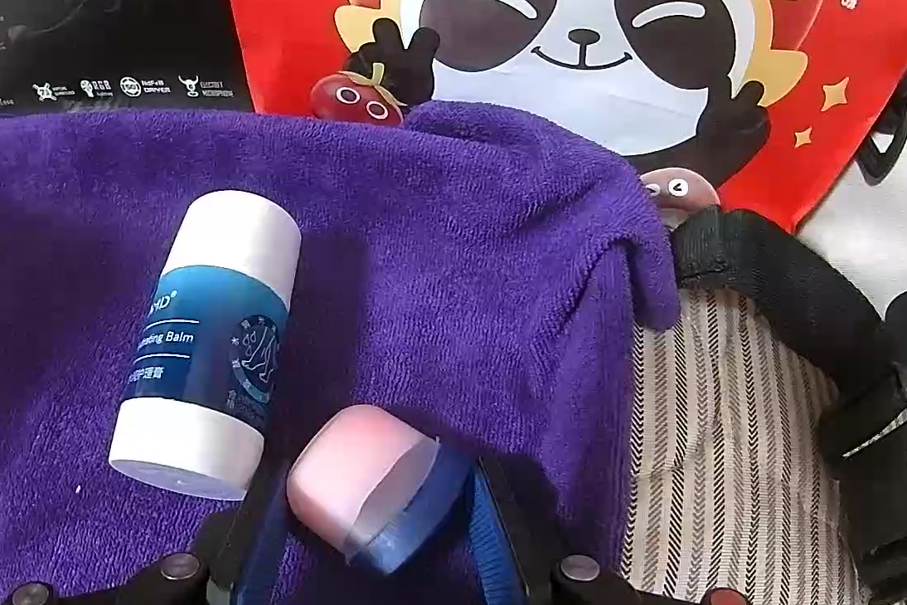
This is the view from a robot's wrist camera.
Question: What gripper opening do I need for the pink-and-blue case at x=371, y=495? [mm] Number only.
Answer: 35

